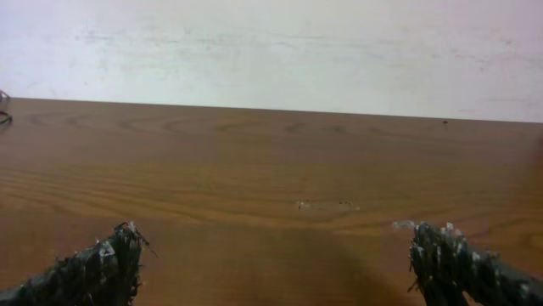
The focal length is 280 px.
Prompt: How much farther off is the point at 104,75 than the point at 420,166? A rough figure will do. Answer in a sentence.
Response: The additional distance from the camera to the point at 104,75, beyond the point at 420,166, is 7 inches.

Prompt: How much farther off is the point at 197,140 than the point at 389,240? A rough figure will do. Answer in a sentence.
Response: The additional distance from the camera to the point at 197,140, beyond the point at 389,240, is 7 inches.

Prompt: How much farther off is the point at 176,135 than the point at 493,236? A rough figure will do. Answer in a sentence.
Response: The additional distance from the camera to the point at 176,135, beyond the point at 493,236, is 8 inches.

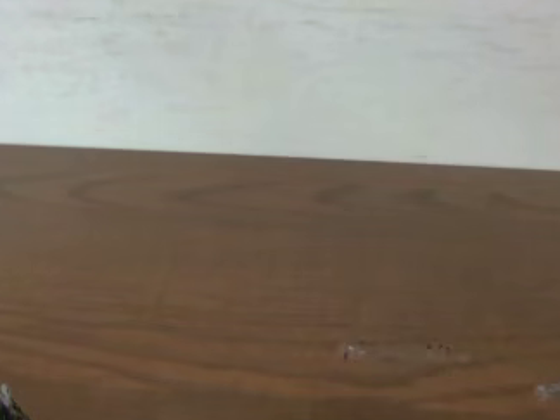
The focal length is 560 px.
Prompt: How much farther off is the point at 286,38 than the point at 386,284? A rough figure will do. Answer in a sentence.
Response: The additional distance from the camera to the point at 286,38, beyond the point at 386,284, is 6 inches.

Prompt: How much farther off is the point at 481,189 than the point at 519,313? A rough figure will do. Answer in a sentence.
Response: The additional distance from the camera to the point at 481,189, beyond the point at 519,313, is 7 inches.

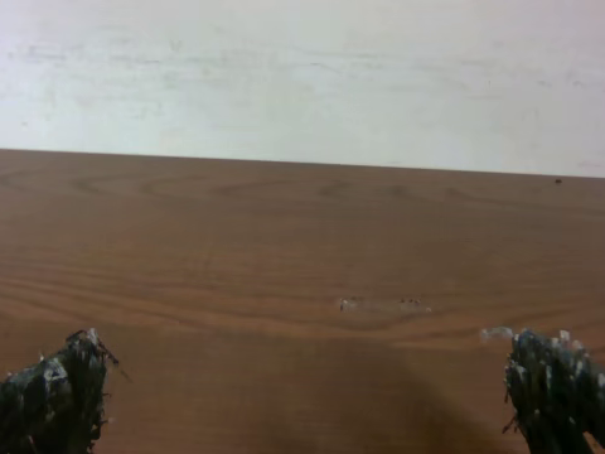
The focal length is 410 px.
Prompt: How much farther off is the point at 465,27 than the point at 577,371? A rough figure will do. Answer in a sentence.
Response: The additional distance from the camera to the point at 465,27, beyond the point at 577,371, is 17 inches.

